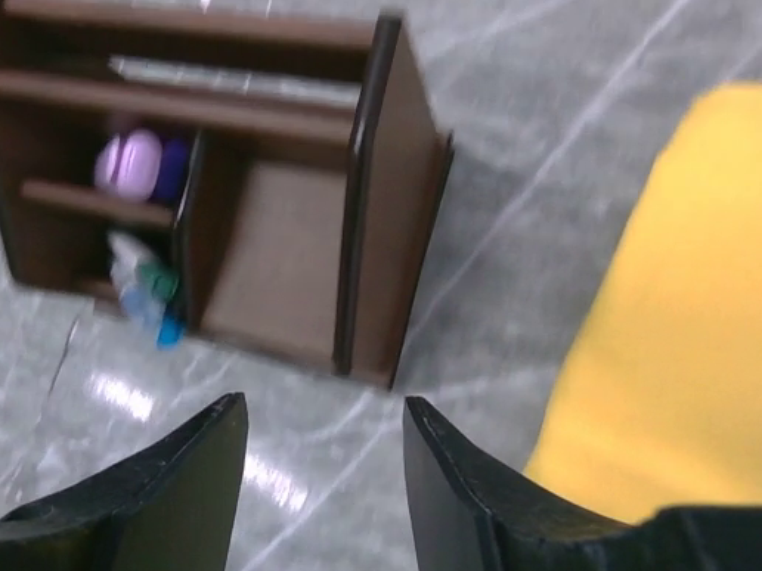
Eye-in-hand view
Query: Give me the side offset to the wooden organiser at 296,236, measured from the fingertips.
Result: 1.6 centimeters to the left
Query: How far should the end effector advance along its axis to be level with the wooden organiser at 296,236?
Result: 11.6 centimeters
